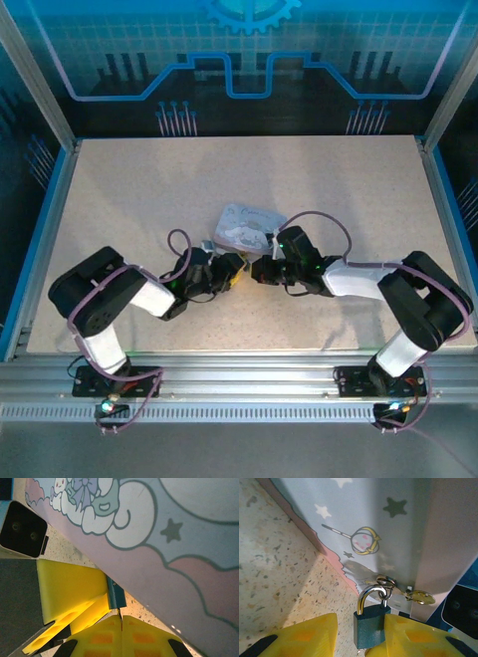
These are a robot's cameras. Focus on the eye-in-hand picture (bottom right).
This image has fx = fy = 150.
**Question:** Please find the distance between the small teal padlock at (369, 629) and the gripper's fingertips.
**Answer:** about 0.8 centimeters

